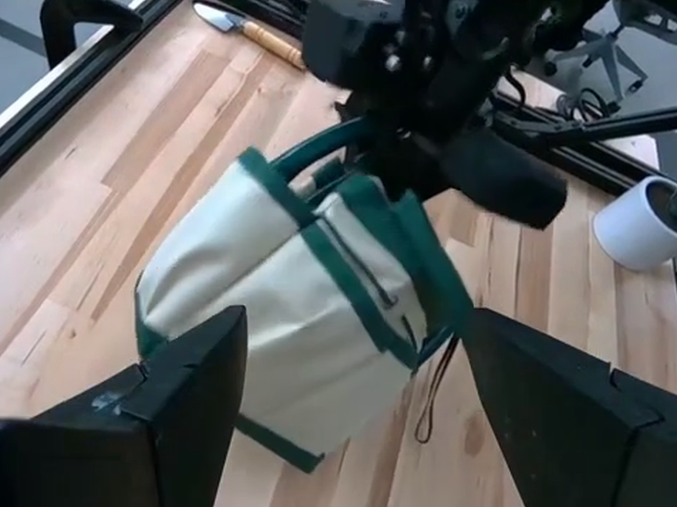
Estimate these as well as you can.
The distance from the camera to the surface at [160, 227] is 16 inches.
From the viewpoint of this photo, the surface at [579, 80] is 105 inches away.
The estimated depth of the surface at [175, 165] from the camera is 18 inches.
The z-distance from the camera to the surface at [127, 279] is 15 inches.
